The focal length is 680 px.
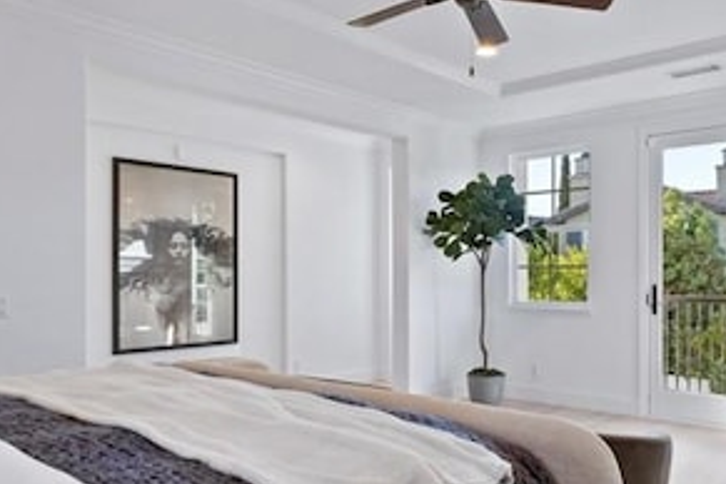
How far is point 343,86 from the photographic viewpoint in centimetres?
470

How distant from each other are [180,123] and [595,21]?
10.4 feet

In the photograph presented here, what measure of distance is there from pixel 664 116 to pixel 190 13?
324 centimetres

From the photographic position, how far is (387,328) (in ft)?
20.4

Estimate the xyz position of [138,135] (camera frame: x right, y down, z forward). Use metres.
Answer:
(-1.53, -0.75, 5.30)

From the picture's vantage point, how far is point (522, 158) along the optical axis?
574 centimetres

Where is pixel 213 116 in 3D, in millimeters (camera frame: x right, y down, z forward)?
(-1059, -938, 5478)

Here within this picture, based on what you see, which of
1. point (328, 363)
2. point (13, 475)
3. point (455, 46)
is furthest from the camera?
point (328, 363)

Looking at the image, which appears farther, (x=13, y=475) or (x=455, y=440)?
(x=455, y=440)

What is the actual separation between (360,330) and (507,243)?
5.35 feet

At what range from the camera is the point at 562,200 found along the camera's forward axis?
17.9 ft

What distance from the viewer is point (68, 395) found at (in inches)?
79.3

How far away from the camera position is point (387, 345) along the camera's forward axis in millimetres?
6189

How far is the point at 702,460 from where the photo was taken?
361 centimetres

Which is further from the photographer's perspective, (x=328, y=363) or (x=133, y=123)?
(x=328, y=363)

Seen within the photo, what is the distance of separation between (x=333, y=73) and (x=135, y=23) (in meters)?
1.15

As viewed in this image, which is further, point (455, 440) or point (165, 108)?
point (165, 108)

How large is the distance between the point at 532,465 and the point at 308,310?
474cm

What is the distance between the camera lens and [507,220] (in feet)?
16.9

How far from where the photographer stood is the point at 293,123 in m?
5.78

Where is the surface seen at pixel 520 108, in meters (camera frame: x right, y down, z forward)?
(1.22, -1.01, 5.09)

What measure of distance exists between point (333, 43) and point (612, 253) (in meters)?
2.65

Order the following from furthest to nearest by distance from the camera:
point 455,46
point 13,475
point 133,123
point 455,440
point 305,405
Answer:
point 133,123 → point 455,46 → point 305,405 → point 455,440 → point 13,475
